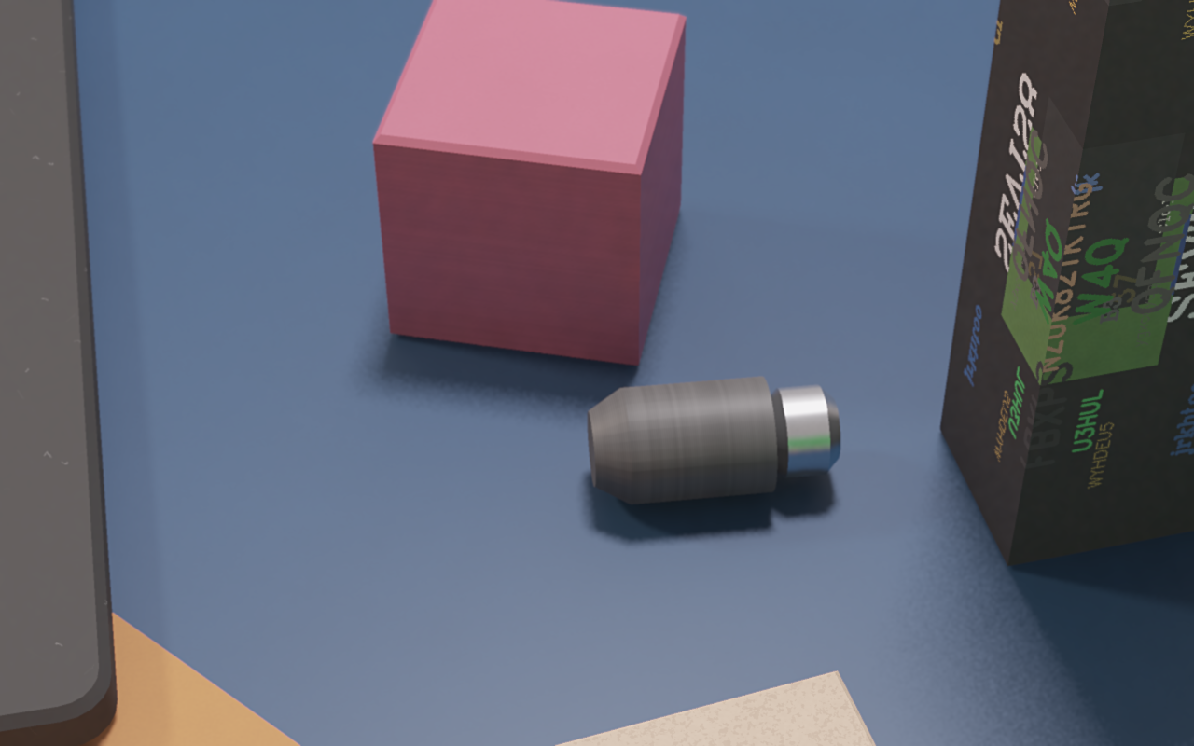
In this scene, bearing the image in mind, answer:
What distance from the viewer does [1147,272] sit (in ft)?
1.333

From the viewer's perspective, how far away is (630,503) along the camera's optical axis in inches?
18.17

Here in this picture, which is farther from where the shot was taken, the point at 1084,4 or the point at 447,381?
the point at 447,381

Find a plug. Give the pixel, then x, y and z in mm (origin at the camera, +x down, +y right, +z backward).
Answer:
(710, 438), at (13, 22, -453)

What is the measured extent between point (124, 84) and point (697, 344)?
6.70 inches

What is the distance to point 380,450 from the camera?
48.0cm

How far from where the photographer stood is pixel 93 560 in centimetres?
44.2

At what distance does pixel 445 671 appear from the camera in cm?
43.7

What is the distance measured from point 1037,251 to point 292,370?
17.1cm

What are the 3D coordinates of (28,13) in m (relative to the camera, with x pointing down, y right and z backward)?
(-0.090, -0.143, -0.574)

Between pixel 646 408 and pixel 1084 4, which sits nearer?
pixel 1084 4

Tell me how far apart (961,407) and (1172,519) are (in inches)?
1.86

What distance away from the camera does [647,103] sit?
1.556ft

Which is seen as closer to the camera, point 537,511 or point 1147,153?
point 1147,153

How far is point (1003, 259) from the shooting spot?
16.85 inches

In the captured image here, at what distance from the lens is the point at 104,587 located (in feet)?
1.440

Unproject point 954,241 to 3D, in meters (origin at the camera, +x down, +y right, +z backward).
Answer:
(-0.030, 0.083, -0.528)

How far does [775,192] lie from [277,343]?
124 mm
